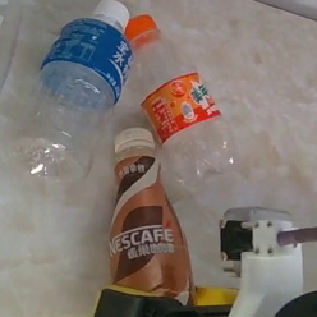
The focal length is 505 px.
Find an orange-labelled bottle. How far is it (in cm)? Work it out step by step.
Pixel: (179, 105)
Opposite edges: (146, 15), (207, 177)
Apparent size = √((207 - 146)² + (177 - 15)²) = 173 px
Real size ≈ 15.2 cm
Depth = focal length · real size / apparent size = 505 · 15.2 / 173 = 44.4 cm
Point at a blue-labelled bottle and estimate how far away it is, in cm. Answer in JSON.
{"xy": [81, 61], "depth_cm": 37.0}
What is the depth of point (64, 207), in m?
0.386
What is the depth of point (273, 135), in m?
0.531
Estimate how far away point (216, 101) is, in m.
0.508
